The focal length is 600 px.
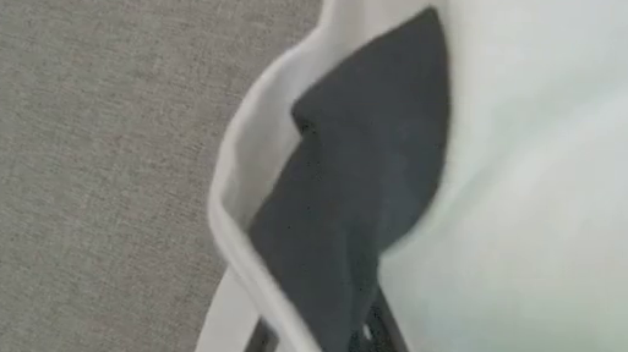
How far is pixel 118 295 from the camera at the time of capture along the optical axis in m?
0.178

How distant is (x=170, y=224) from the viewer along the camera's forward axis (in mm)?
177

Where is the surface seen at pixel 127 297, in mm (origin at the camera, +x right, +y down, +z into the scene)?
(-55, 37, 176)

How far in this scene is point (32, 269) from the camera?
0.191 metres

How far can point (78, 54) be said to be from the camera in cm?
20.6

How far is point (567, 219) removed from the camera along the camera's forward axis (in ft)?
0.476

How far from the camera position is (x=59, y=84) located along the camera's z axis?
20.6 cm

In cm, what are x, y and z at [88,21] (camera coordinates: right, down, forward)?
(-7.7, -5.2, 20.9)

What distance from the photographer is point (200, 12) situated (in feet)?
0.635

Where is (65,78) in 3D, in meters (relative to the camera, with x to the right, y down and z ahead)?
(-0.084, -0.033, 0.205)

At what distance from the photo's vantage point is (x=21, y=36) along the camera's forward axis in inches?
8.60

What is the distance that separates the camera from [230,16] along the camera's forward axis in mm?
190
